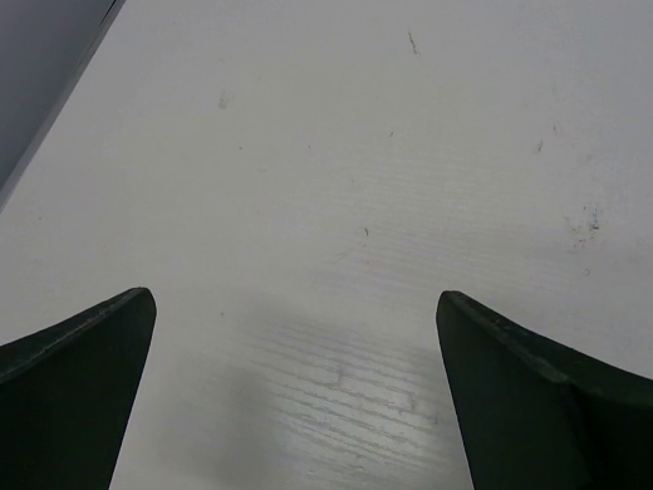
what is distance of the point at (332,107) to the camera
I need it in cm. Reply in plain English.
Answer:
26.0 cm.
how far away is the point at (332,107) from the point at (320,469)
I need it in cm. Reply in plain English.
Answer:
17.5 cm
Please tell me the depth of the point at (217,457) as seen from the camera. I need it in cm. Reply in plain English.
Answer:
The point at (217,457) sits about 19.0 cm away.
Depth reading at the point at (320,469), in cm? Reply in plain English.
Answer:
I'd estimate 18.4 cm.
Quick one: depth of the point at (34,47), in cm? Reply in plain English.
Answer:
Depth: 32.6 cm.
